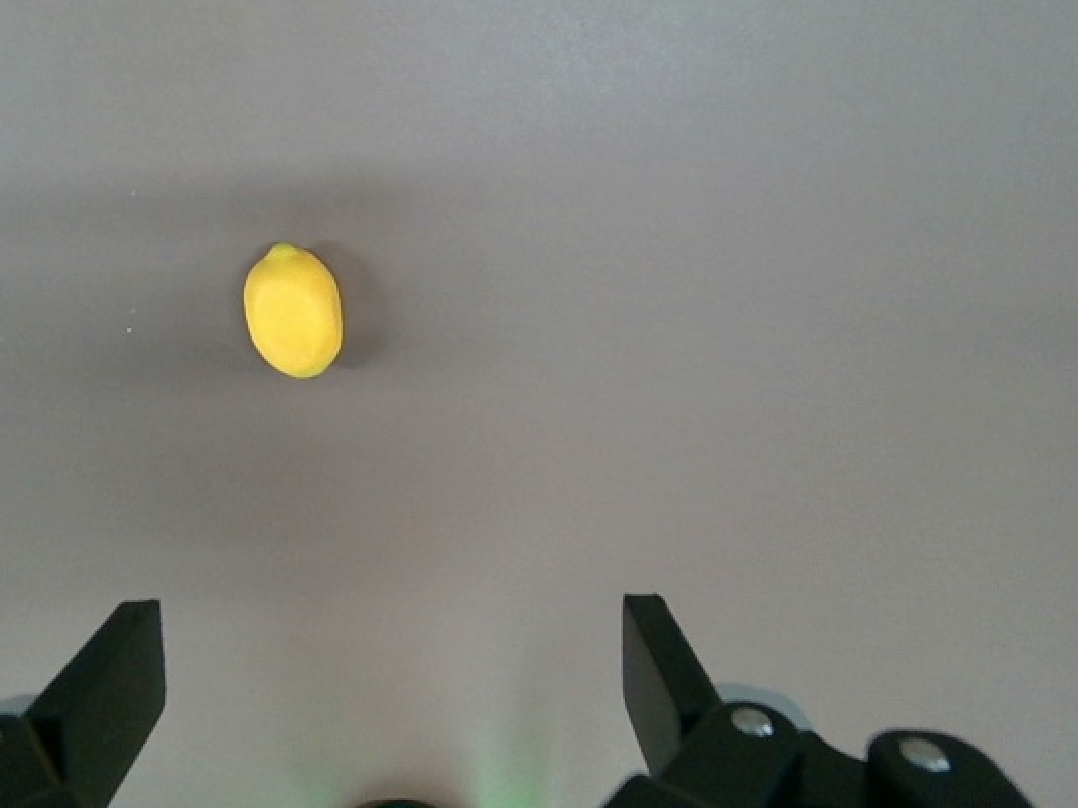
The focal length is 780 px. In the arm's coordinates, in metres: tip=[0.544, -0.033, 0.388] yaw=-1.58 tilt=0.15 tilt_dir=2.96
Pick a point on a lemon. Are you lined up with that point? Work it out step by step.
Lemon: at (289, 295)
Spot straight below the gripper: (437, 264)
Offset right in the image: about -0.093 m
Offset up in the image: about -0.009 m
Image right, in the arm's axes = (cos(yaw), sin(yaw)) = (cos(-1.58), sin(-1.58)) = (-0.009, -1.000)
Image up, in the arm's axes = (-sin(yaw), cos(yaw)) = (1.000, -0.009)
Move = offset right * image right + offset up * image up = -0.093 * (-0.009, -1.000) + (-0.009) * (1.000, -0.009) = (-0.008, 0.093) m
Goal = tip + move = (0.544, -0.033) + (-0.008, 0.093) = (0.536, 0.060) m
Distance to move = sqrt((-0.008)^2 + 0.093^2) = 0.093 m
Lined up (within 0.02 m)? 0.093 >= 0.02, so no
